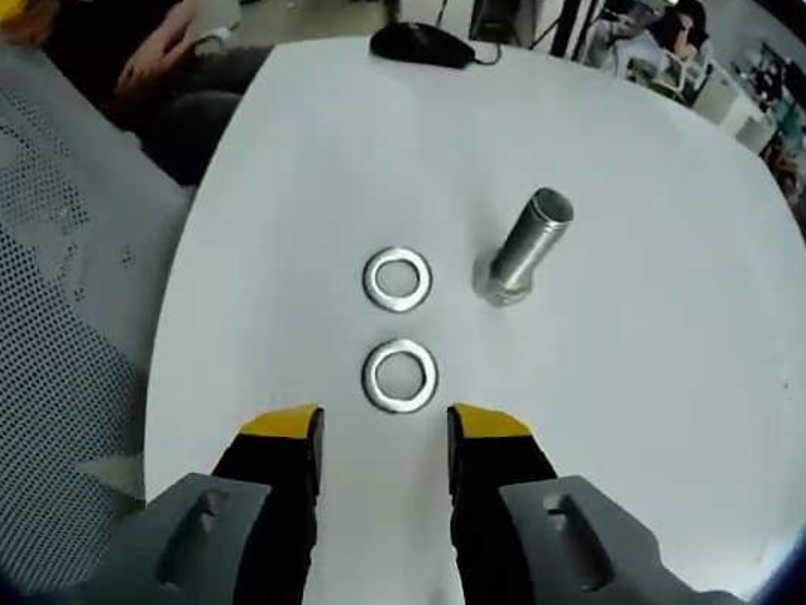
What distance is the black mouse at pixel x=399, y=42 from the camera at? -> 27.1 centimetres
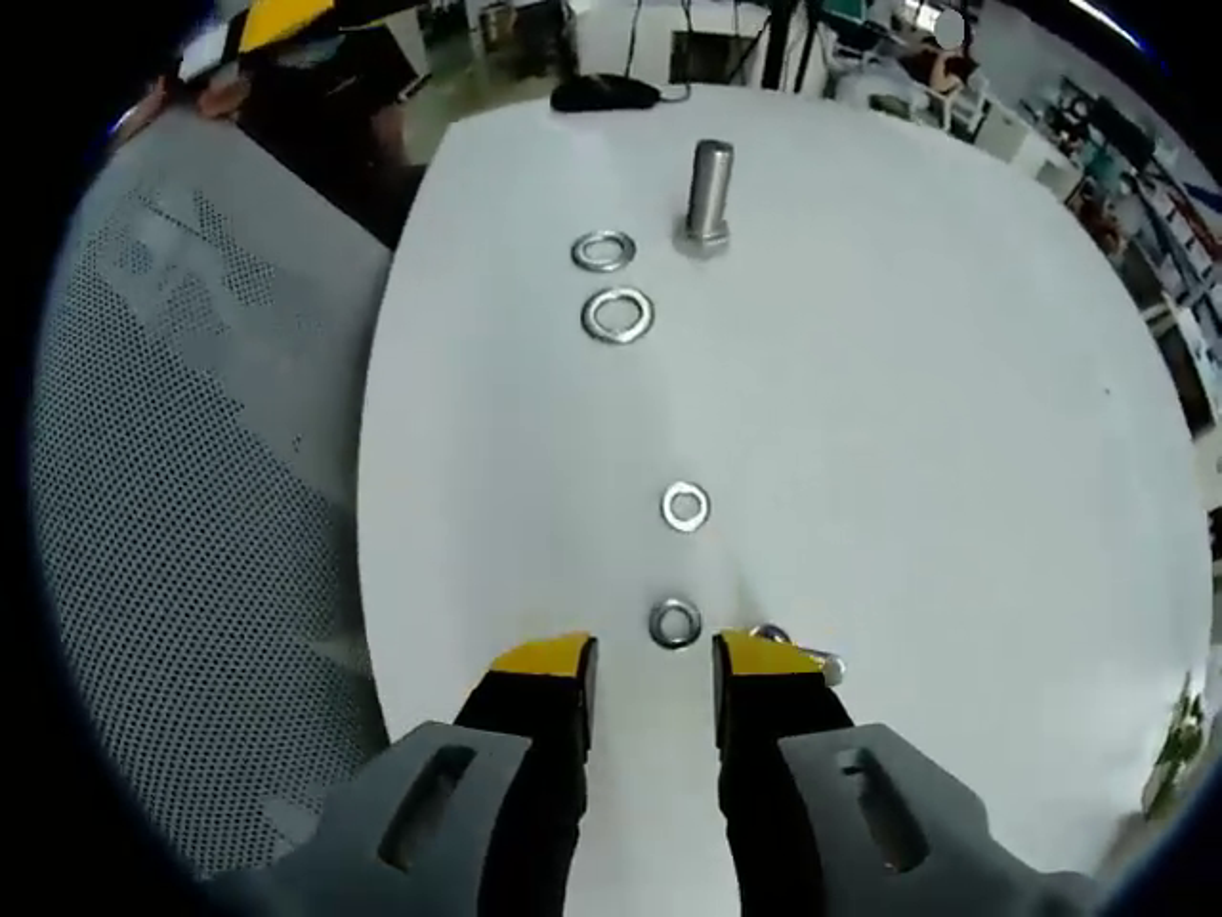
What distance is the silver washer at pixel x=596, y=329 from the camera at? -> 18.5 centimetres
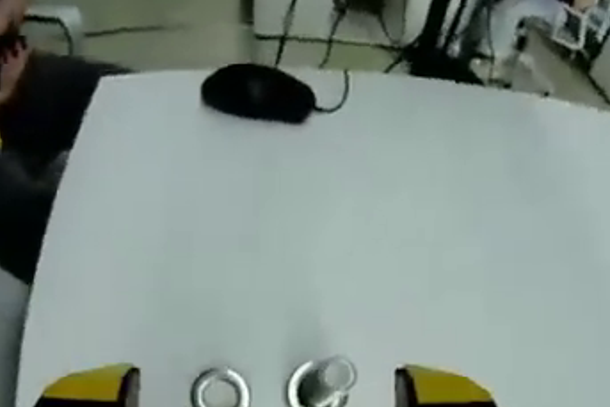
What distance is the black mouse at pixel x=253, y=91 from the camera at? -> 34.4 centimetres
